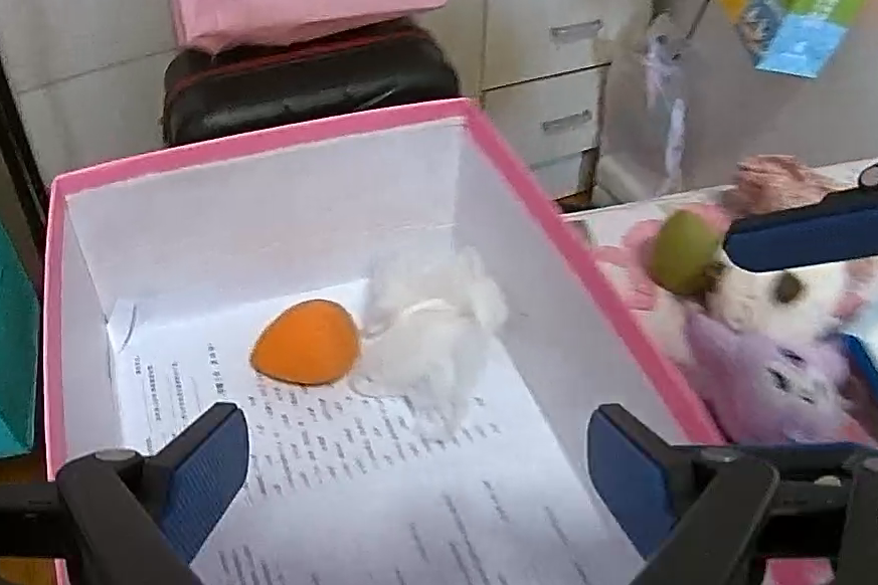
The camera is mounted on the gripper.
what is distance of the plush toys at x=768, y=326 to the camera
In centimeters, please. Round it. Around 34 cm.
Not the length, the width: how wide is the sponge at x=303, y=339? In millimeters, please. Around 51 mm.
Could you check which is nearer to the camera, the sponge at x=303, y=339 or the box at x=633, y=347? The box.
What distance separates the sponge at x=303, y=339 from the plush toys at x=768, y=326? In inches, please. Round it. Around 9 in.
